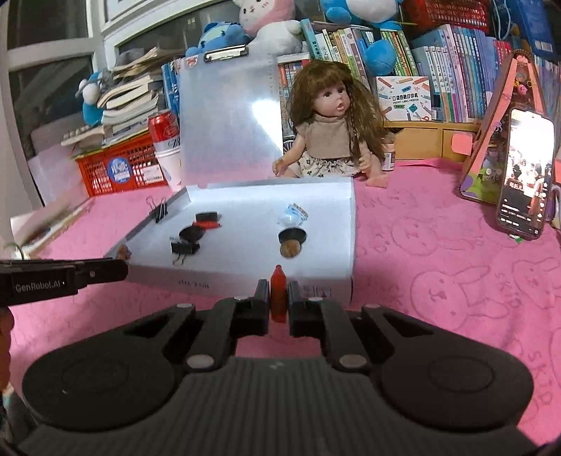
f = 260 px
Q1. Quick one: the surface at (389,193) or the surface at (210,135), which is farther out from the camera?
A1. The surface at (210,135).

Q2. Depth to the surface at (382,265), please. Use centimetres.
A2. About 26.0 cm.

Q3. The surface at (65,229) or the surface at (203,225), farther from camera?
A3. The surface at (65,229).

